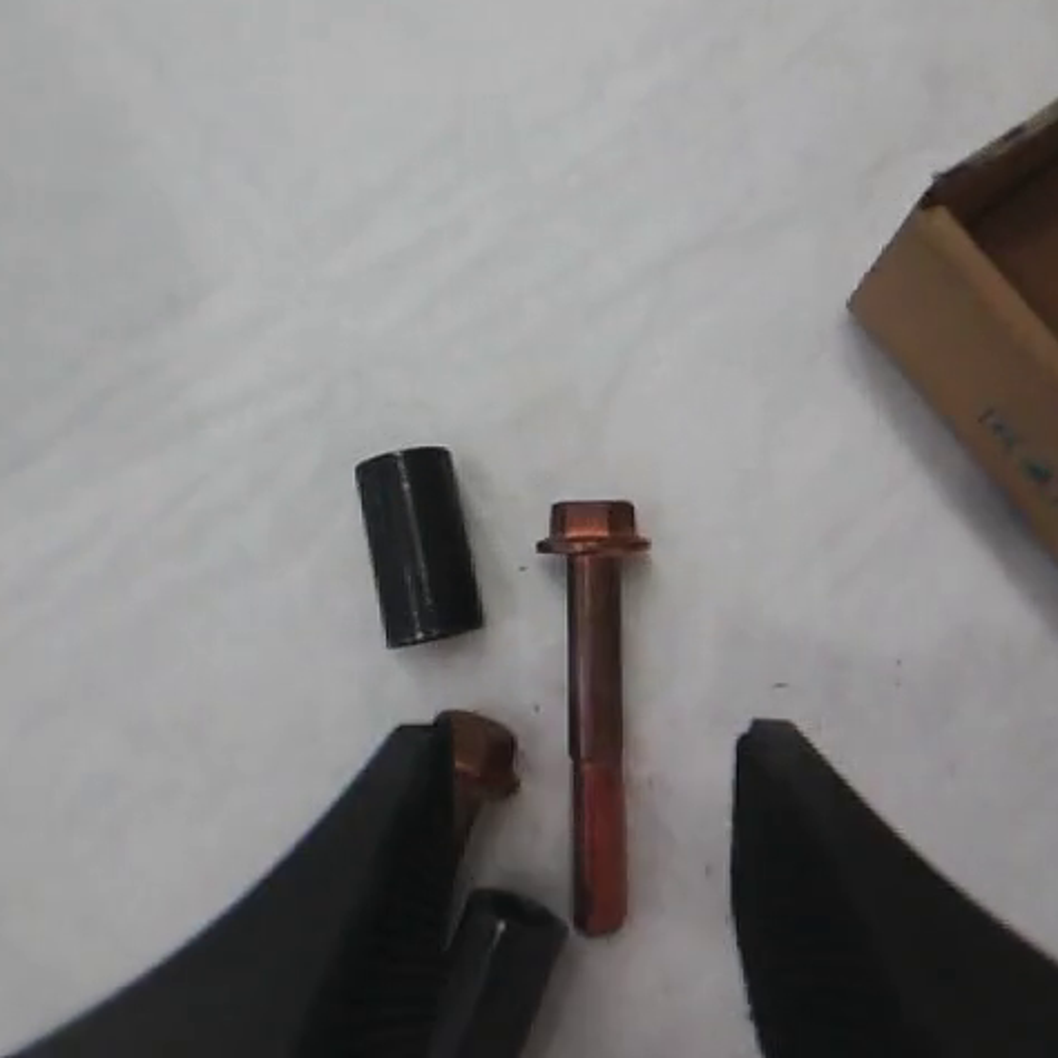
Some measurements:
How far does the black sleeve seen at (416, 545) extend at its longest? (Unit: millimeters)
34 millimeters.

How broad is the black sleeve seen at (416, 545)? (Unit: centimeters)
1.7 centimeters.

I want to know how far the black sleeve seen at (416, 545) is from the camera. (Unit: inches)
7.5 inches.

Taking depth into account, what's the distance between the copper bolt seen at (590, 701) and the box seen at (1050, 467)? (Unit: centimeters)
8.6 centimeters.

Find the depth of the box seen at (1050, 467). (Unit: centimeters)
17.1 centimeters.

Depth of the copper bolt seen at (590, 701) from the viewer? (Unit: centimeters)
19.3 centimeters.

